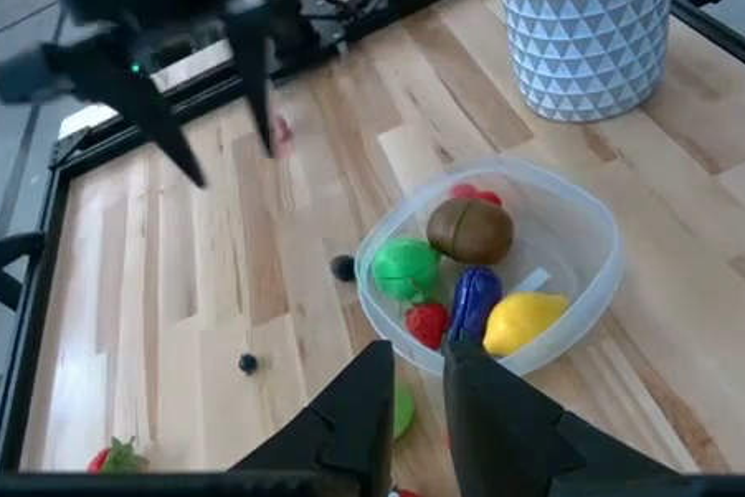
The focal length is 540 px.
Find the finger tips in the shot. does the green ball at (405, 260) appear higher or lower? In the shot, the green ball at (405, 260) appears higher than the finger tips.
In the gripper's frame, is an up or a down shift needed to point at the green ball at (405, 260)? You'd move down.
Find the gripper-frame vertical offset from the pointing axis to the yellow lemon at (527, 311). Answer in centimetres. The gripper should go 7.8 centimetres down.
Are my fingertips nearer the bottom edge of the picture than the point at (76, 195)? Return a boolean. True.
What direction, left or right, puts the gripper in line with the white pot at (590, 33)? Looks like right.
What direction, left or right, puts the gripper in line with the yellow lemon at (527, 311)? Looks like right.
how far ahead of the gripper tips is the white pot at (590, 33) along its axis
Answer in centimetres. I'd say 34.9 centimetres.
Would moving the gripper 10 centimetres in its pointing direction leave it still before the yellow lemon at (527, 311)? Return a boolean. True
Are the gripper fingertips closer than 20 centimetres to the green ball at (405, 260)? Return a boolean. False
